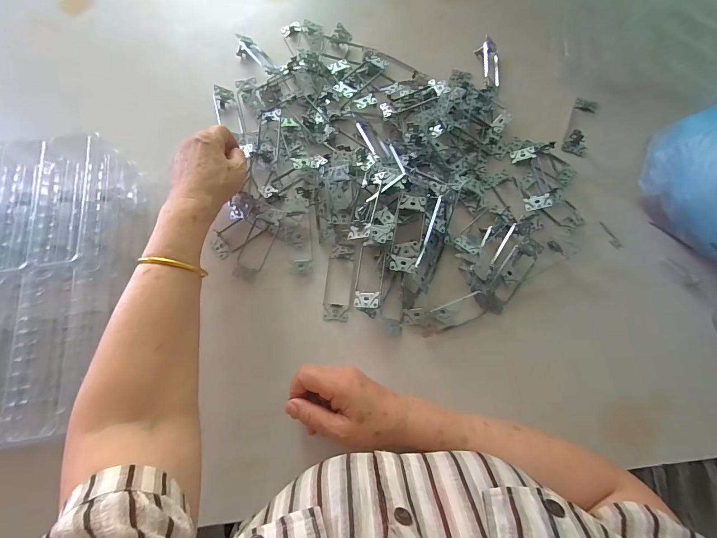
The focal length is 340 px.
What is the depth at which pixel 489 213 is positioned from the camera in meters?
0.494

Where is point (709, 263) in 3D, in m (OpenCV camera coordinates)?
(0.459, -0.007, 0.447)

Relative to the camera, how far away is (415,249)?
1.482ft

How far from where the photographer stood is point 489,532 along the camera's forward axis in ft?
0.735

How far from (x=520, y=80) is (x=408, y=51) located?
0.652 feet

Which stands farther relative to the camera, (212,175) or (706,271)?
(706,271)

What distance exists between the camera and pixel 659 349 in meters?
0.447

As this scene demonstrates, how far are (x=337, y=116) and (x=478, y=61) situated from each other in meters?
0.260

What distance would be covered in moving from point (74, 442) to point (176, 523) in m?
0.108

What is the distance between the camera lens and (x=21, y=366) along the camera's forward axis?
35.1 cm

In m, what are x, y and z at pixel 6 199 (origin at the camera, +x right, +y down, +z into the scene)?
(-0.423, -0.083, 0.410)

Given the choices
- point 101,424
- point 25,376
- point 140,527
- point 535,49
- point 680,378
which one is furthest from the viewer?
point 535,49

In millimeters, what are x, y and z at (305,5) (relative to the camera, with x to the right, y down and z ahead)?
(-92, -456, 593)

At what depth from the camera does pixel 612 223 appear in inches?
19.19

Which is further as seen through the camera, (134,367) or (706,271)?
(706,271)

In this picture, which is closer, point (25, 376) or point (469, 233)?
point (25, 376)

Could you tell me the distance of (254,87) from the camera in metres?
0.534

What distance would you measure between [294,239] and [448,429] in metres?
0.306

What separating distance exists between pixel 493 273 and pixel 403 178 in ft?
0.578

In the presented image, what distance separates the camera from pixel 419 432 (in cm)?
35.8

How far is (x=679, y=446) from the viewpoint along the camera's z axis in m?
0.392

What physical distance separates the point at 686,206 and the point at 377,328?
0.437m

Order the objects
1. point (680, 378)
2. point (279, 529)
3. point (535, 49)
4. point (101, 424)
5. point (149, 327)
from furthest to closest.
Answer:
point (535, 49) > point (680, 378) > point (149, 327) > point (101, 424) > point (279, 529)
